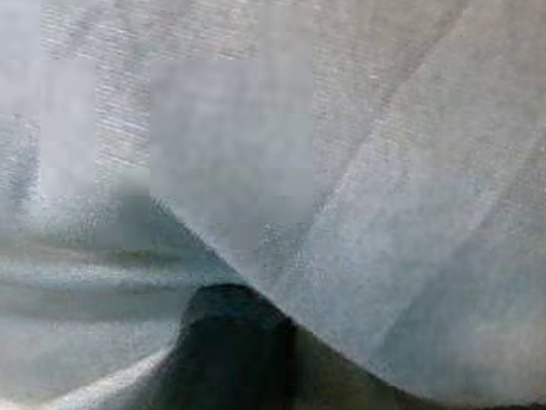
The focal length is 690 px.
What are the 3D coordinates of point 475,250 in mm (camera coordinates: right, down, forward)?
(17, 4, 57)

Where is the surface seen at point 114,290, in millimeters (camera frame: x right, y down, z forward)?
(-20, 11, 93)

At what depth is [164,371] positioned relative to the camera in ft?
0.243

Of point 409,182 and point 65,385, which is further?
point 65,385

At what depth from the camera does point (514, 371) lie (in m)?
0.061

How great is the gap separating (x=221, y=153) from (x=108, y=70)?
0.014 meters

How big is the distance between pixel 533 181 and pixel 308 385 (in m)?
0.044

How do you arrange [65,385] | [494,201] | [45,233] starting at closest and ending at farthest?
[494,201]
[45,233]
[65,385]

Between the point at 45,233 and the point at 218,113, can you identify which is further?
the point at 45,233

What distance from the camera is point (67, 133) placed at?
0.073 metres

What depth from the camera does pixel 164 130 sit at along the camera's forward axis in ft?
0.217

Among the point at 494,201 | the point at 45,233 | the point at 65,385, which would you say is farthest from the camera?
the point at 65,385

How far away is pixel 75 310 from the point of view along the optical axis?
0.103m

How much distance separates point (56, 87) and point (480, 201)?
0.141ft

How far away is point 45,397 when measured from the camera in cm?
12.3

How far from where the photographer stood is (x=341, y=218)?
0.061 meters

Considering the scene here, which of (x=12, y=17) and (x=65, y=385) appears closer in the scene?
(x=12, y=17)

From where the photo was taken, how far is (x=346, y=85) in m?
0.058

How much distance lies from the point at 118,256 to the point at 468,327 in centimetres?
4.4

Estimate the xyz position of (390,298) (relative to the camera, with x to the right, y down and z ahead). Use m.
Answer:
(0.011, 0.009, 0.062)

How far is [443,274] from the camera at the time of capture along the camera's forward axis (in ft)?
0.193

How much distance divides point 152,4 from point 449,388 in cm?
4.5

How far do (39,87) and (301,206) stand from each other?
1.20 inches
